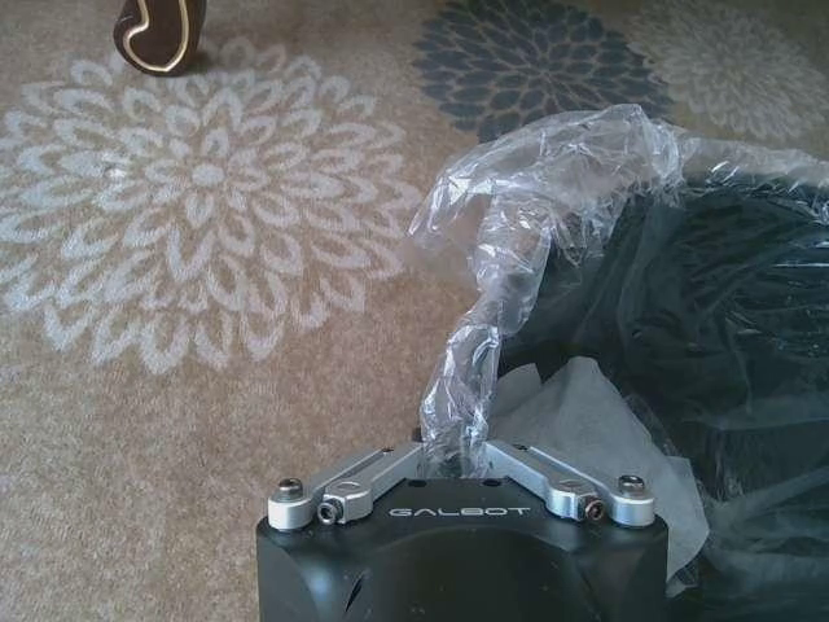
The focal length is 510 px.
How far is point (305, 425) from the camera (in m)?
0.43
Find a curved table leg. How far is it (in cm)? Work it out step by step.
Position in the image: (157, 33)
Edges: (114, 38), (197, 38)
Apparent span = 197 - 114 = 83 px
True span: about 8.9 cm
Depth = focal length * true span / apparent span = 510 * 8.9 / 83 = 54.7 cm
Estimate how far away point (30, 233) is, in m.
0.47
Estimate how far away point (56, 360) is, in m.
0.42
